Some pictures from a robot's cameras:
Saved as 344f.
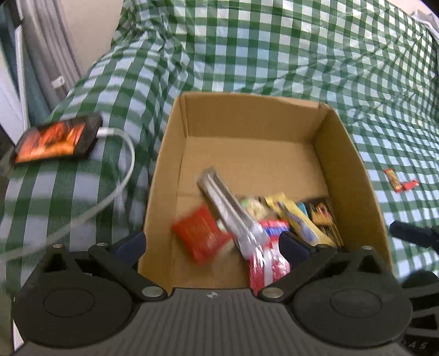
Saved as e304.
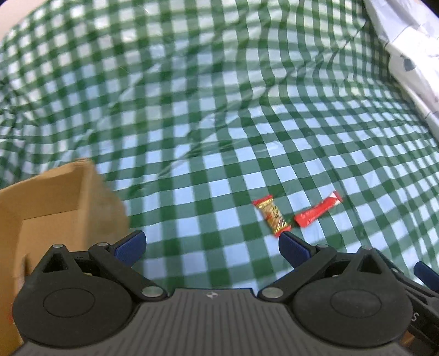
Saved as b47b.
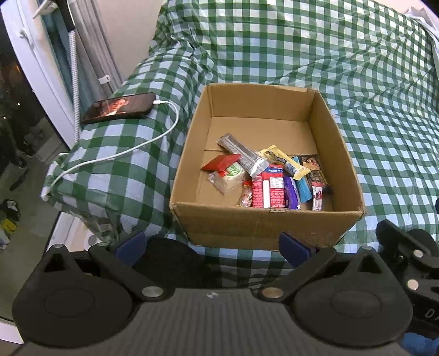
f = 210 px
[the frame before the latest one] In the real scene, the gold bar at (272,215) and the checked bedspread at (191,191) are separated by 13.4 cm, point to point.
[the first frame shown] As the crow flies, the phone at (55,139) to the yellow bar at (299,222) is 35.0 cm.
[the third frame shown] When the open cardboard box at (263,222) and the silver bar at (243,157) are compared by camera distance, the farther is the silver bar.
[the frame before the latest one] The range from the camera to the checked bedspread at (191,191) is 33.3 cm.
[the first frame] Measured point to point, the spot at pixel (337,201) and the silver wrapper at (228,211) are 18.5 cm apart.
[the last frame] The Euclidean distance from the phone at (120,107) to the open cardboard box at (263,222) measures 33.5 cm.
